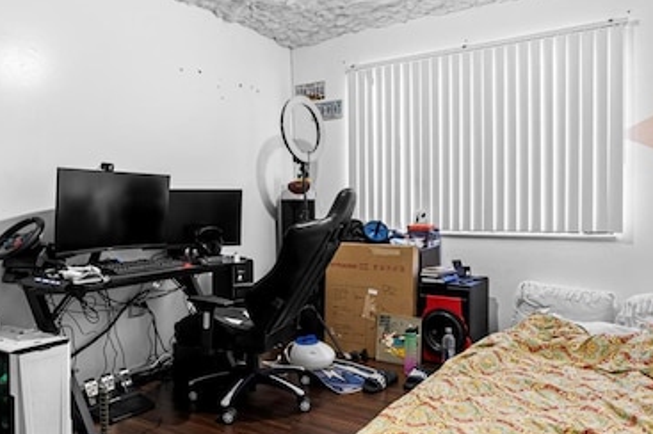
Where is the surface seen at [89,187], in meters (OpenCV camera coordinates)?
(-1.20, -0.15, 2.70)

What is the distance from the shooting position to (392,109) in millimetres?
4219

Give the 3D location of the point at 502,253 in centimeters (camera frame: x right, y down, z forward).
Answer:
(128, 26, 382)

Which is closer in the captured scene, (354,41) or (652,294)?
(652,294)

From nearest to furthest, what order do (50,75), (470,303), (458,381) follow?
(458,381), (50,75), (470,303)

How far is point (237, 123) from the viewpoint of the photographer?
4097 millimetres

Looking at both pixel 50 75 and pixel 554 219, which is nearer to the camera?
pixel 50 75

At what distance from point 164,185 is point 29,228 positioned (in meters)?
0.74

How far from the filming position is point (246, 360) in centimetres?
287

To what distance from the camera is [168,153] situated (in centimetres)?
353

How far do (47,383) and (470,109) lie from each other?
3.16 m

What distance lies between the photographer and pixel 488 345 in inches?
110

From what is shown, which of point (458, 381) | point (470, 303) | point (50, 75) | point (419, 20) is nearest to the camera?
point (458, 381)

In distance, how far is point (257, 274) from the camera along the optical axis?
432cm

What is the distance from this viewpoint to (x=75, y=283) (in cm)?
237

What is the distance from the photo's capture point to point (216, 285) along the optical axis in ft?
11.2

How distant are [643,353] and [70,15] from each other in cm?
350

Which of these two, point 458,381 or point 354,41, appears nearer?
point 458,381

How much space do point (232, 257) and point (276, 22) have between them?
1900 millimetres

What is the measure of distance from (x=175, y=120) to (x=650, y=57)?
122 inches

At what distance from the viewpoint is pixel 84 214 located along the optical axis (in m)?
2.69

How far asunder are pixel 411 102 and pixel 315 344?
2.04 meters

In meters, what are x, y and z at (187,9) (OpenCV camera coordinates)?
(-0.96, -1.43, 3.65)
